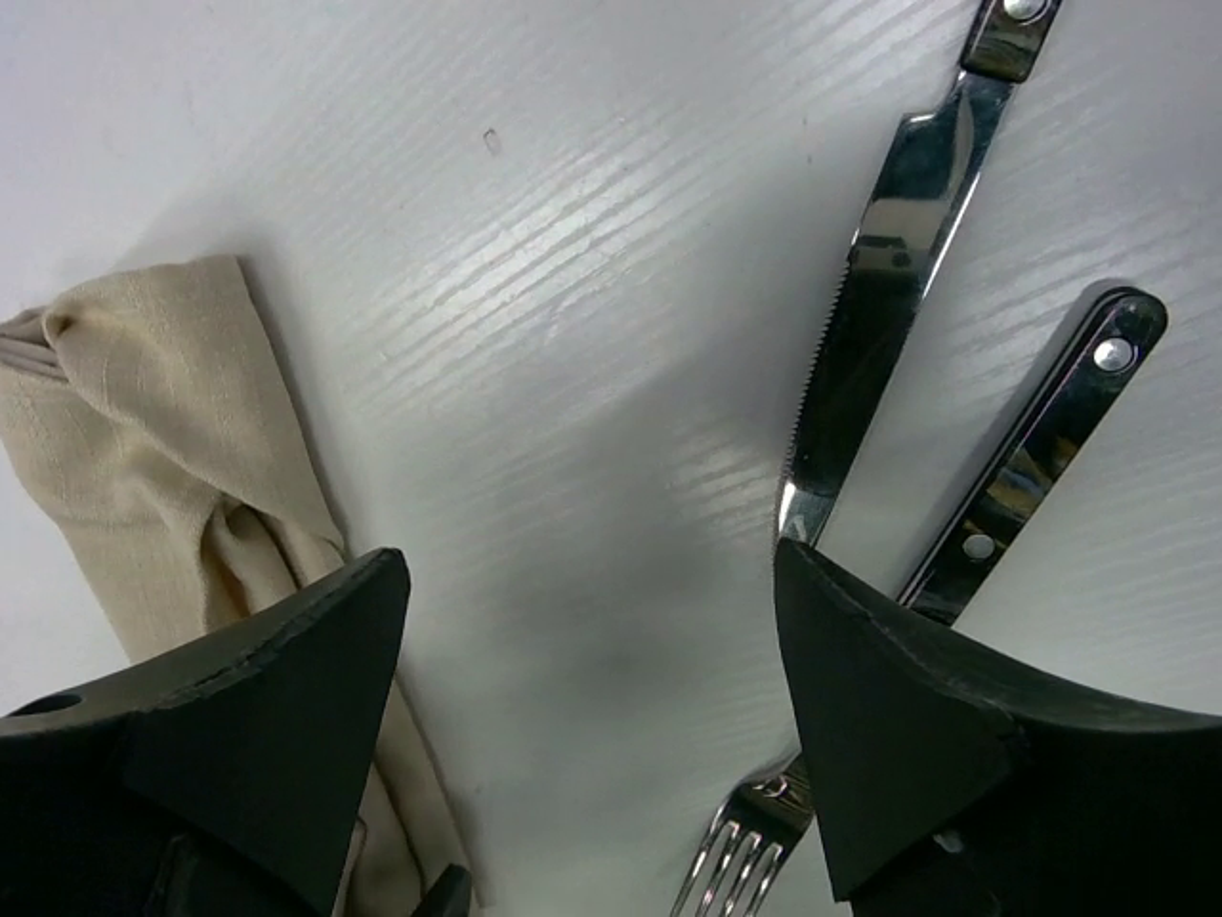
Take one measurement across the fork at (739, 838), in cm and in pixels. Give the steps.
True size ~ 2.3 cm
Edges: (712, 822), (781, 863)
Apparent size = sqrt((781 - 712)**2 + (863 - 822)**2) = 80 px
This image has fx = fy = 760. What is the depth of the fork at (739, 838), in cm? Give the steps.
Depth = focal length * true size / apparent size = 760 * 2.3 / 80 = 21.8 cm
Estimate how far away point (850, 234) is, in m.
0.154
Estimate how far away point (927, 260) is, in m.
0.148
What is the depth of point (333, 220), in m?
0.185
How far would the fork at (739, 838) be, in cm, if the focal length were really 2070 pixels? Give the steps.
Depth = focal length * true size / apparent size = 2070 * 2.3 / 80 = 59.5 cm
